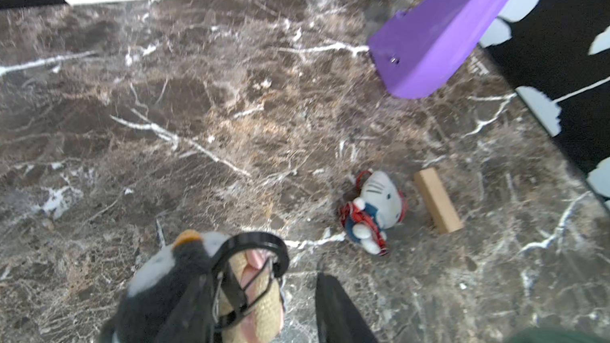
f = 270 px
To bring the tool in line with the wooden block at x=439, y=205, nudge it right.
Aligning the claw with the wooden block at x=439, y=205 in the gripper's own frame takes 219 millimeters to the right and 140 millimeters down.
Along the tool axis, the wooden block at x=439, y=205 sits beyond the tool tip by 202 millimeters.
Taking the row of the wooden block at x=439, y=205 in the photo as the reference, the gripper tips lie below it.
